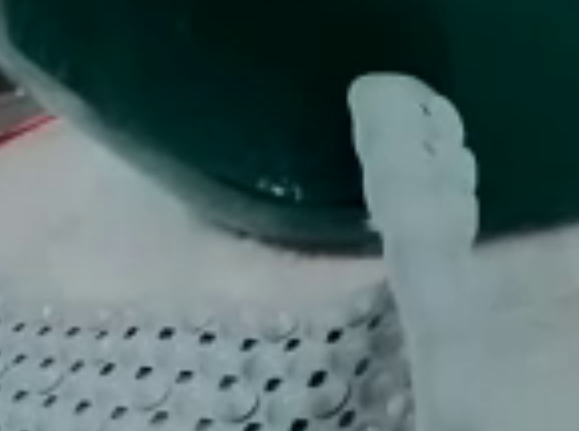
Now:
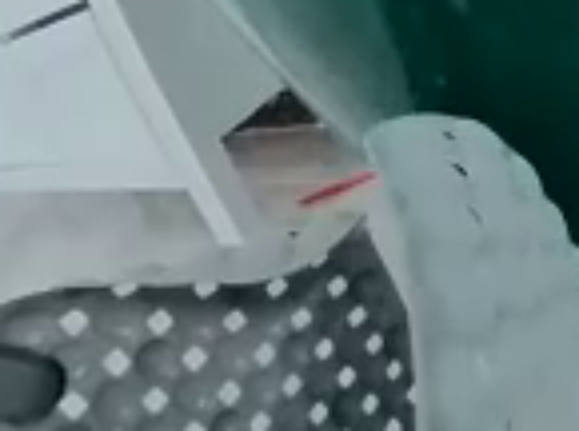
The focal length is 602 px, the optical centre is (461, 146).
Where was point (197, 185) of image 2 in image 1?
out of view
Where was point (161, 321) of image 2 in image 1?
moved
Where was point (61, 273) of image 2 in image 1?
out of view
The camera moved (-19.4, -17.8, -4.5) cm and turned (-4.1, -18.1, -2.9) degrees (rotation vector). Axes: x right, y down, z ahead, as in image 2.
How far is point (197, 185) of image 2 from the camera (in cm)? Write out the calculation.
In image 1: out of view, so can't triangulate
Estimated depth ~ 76.9 cm
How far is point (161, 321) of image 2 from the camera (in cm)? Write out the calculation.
In image 1: it moved, so can't triangulate
Estimated depth ~ 23.8 cm
